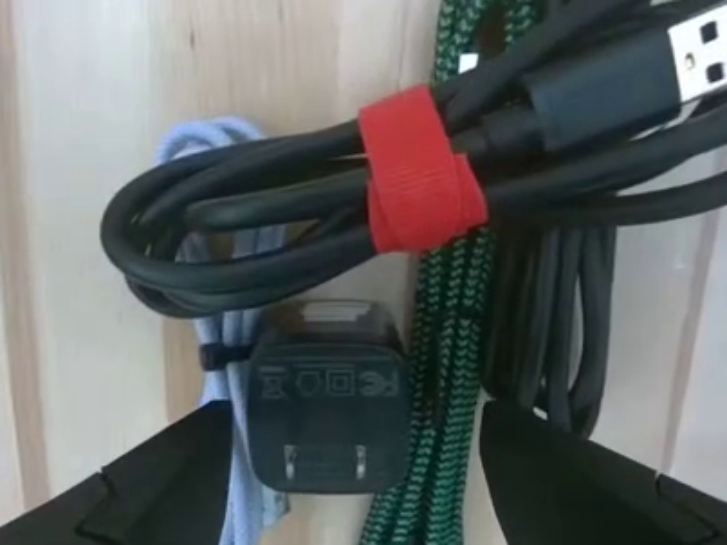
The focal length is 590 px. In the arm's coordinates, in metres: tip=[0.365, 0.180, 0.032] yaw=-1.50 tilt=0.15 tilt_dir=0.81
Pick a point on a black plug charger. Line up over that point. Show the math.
Black plug charger: at (327, 363)
Where the gripper would land: (359, 422)
Gap right in the image ≈ -0.006 m
Gap up in the image ≈ 0.010 m
Image right, in the arm's axes = (cos(yaw), sin(yaw)) = (cos(-1.50), sin(-1.50)) = (0.071, -0.997)
Image up, in the arm's axes = (-sin(yaw), cos(yaw)) = (0.997, 0.071)
Move = gap right * image right + gap up * image up = -0.006 * (0.071, -0.997) + 0.010 * (0.997, 0.071) = (0.010, 0.007) m
Target = tip + move = (0.365, 0.180) + (0.010, 0.007) = (0.375, 0.187) m
Length of the move = sqrt(0.010^2 + 0.007^2) = 0.012 m
Lined up to begin with (within 0.02 m)? 0.012 < 0.02, so yes
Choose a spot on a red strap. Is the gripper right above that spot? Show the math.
Red strap: at (428, 201)
Where the gripper would land: (359, 422)
Gap right in the image ≈ 0.010 m
Gap up in the image ≈ 0.040 m
Image right, in the arm's axes = (cos(yaw), sin(yaw)) = (cos(-1.50), sin(-1.50)) = (0.071, -0.997)
Image up, in the arm's axes = (-sin(yaw), cos(yaw)) = (0.997, 0.071)
Move = gap right * image right + gap up * image up = 0.010 * (0.071, -0.997) + 0.040 * (0.997, 0.071) = (0.041, -0.007) m
Target = tip + move = (0.365, 0.180) + (0.041, -0.007) = (0.406, 0.173) m
Length of the move = sqrt(0.041^2 + (-0.007)^2) = 0.042 m
Lined up (within 0.02 m)? 0.042 >= 0.02, so no
